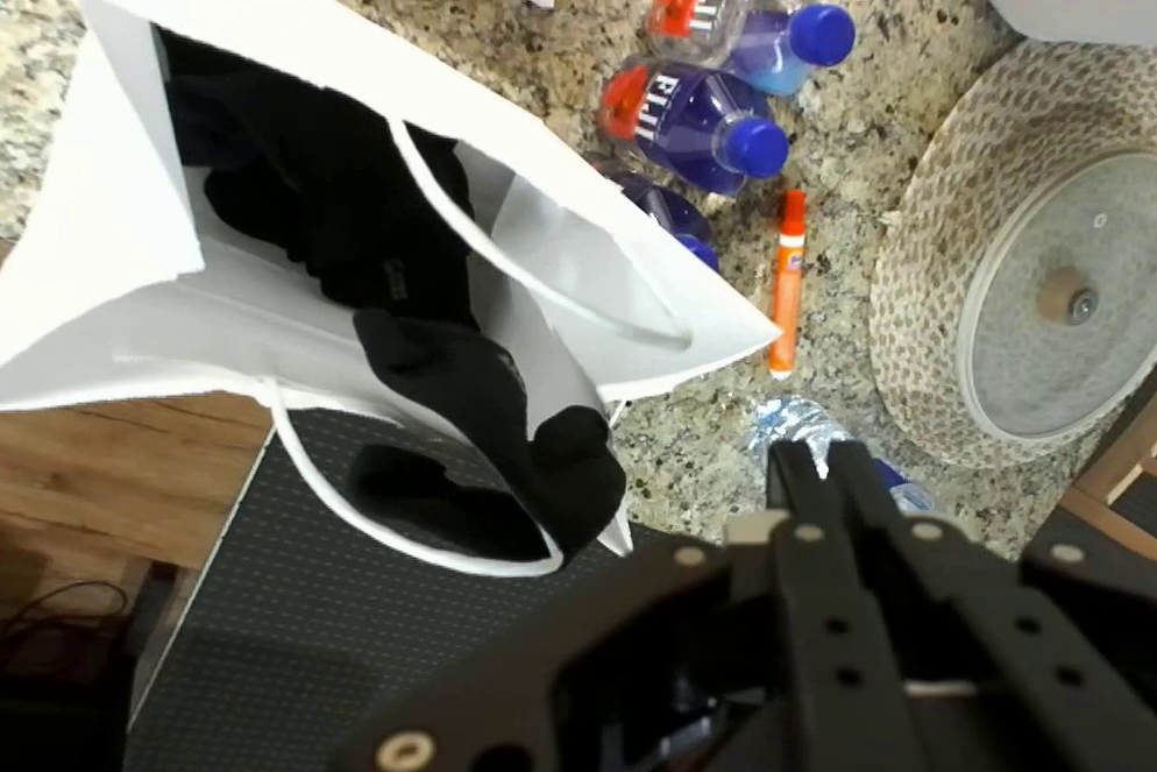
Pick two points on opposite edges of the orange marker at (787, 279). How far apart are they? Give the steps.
Physical size ≈ 12.9 cm
Edge pixels: (779, 379), (795, 190)
Size in the image = √((795 − 779)² + (379 − 190)²) = 190 px
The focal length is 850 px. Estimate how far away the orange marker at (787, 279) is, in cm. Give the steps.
Depth = focal length × physical size ÷ size in the image = 850 × 12.9 ÷ 190 = 57.7 cm
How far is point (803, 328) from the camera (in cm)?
60.8
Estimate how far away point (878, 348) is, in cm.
64.1
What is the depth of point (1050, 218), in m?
0.636
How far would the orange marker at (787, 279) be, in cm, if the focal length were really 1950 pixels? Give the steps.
Depth = focal length × physical size ÷ size in the image = 1950 × 12.9 ÷ 190 = 132.4 cm
